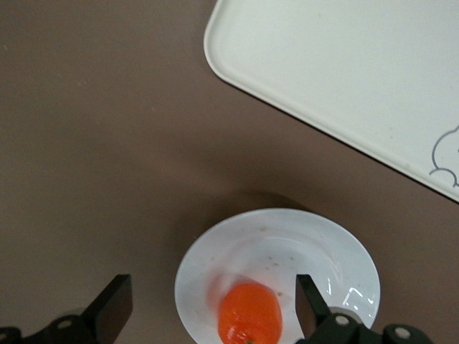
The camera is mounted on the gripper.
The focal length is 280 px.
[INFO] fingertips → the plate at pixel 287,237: 15.8 cm
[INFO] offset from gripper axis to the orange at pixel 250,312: right 3.0 cm, down 9.5 cm
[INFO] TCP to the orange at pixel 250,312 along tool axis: 12.2 cm
